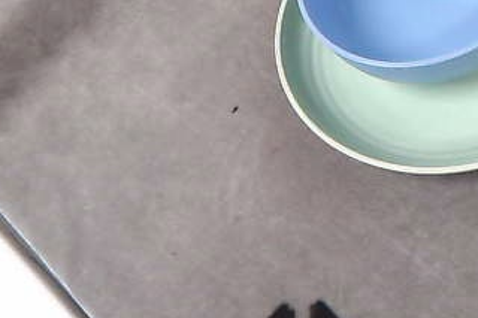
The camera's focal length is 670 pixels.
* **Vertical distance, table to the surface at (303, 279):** 0mm.
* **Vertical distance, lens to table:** 343mm.
